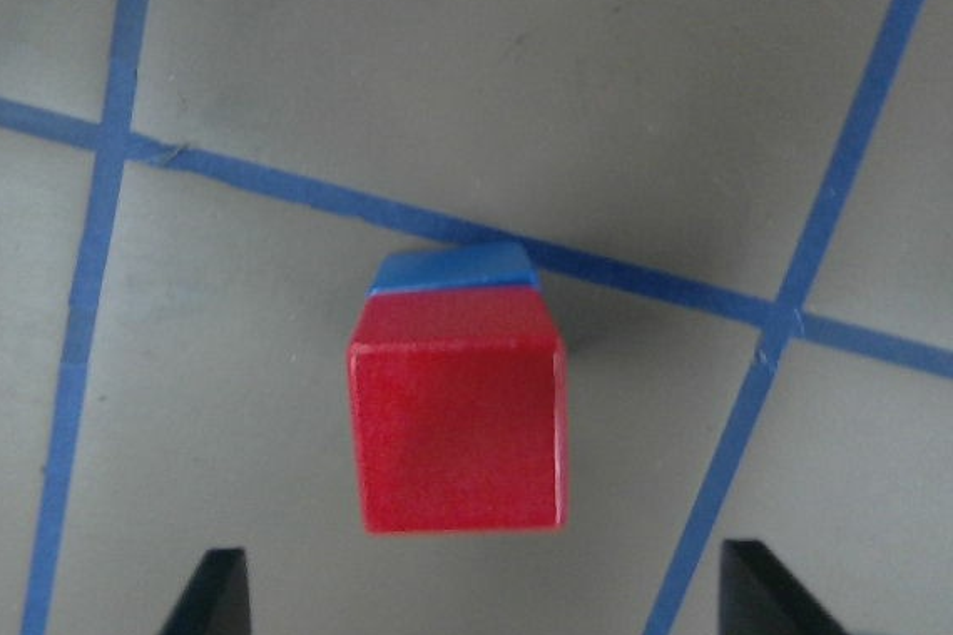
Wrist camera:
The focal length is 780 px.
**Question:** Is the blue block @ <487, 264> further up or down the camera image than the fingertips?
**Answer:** The blue block @ <487, 264> is further up in the camera image.

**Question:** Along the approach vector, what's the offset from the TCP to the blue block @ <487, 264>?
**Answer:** The blue block @ <487, 264>: 8.0 cm.

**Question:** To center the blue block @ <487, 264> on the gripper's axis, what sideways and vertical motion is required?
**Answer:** It's 0.8 cm right and 5.4 cm up.

